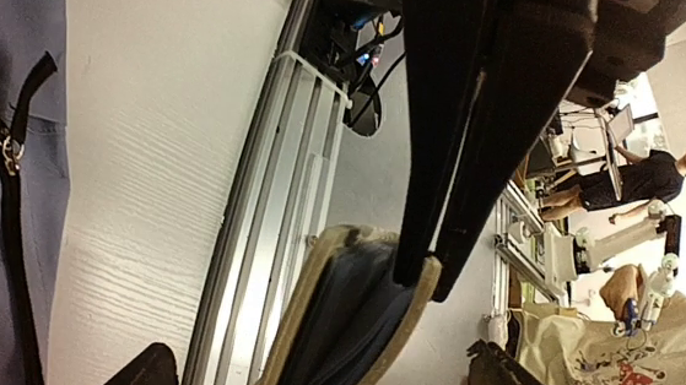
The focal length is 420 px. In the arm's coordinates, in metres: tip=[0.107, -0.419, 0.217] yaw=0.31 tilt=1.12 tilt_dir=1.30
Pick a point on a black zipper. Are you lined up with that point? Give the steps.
Black zipper: at (6, 156)
Going straight down, the gripper lands at: (329, 364)
Gap right in the image: about -0.074 m
Gap up in the image: about 0.068 m
Image right, in the arm's axes = (cos(yaw), sin(yaw)) = (cos(0.31), sin(0.31)) = (0.952, 0.305)
Image up, in the arm's axes = (-sin(yaw), cos(yaw)) = (-0.305, 0.952)
Move = gap right * image right + gap up * image up = -0.074 * (0.952, 0.305) + 0.068 * (-0.305, 0.952) = (-0.091, 0.042) m
Target = tip + move = (0.107, -0.419) + (-0.091, 0.042) = (0.016, -0.377) m
Distance to move = sqrt((-0.091)^2 + 0.042^2) = 0.100 m
Lined up (within 0.02 m)? 0.100 >= 0.02, so no
